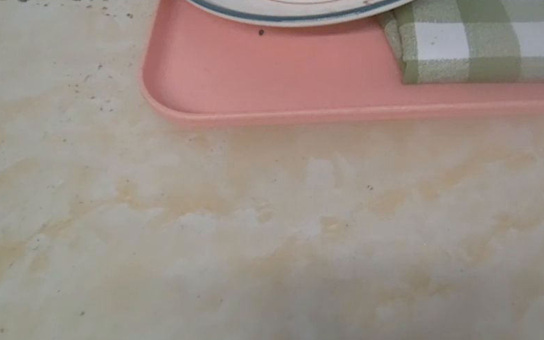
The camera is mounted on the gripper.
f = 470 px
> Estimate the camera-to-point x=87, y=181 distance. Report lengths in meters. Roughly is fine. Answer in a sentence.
Point x=87, y=181 has a depth from the camera of 0.22 metres.
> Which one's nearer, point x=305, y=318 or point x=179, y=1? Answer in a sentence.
The nearer to the camera, of point x=305, y=318 and point x=179, y=1, is point x=305, y=318.
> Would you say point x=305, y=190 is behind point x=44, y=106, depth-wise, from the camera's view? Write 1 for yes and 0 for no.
0
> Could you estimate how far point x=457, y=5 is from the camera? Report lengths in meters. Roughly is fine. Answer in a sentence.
The z-distance from the camera to point x=457, y=5 is 0.23 metres.
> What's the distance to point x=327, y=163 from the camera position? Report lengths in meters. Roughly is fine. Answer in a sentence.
Relative to the camera, point x=327, y=163 sits at a depth of 0.21 metres.
